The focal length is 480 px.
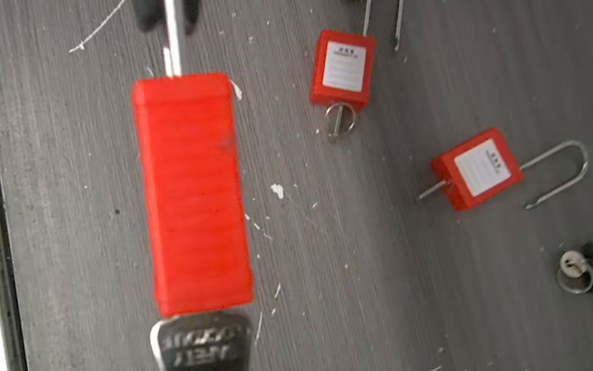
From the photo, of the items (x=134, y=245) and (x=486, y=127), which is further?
(x=486, y=127)

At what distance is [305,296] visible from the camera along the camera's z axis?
0.339 meters

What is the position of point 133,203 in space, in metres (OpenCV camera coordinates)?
(-0.116, 0.012, 0.327)

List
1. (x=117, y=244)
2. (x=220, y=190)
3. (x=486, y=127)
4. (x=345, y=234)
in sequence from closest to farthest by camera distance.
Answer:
(x=220, y=190) < (x=117, y=244) < (x=345, y=234) < (x=486, y=127)

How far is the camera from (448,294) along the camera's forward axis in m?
0.356

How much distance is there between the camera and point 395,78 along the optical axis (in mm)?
369

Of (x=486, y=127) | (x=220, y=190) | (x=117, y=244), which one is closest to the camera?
(x=220, y=190)

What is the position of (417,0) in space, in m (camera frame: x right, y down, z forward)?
(0.087, -0.131, 0.380)

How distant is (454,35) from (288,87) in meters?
0.131

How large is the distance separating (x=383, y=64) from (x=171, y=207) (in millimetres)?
301

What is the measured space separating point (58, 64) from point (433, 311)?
12.33 inches

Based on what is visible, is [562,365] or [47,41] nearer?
[47,41]

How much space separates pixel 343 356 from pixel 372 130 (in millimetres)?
149

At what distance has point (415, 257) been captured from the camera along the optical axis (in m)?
0.355

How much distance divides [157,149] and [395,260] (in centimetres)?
28.1

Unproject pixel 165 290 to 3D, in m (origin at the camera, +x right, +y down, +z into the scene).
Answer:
(-0.027, 0.020, 0.095)

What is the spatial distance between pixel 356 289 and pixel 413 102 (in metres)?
0.134

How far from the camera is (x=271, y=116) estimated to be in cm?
35.1

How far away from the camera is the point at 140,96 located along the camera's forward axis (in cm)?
9.2

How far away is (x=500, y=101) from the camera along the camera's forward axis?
1.247ft

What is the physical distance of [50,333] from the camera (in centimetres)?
30.8

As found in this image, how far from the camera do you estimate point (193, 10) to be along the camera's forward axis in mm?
110

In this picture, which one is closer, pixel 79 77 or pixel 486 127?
pixel 79 77
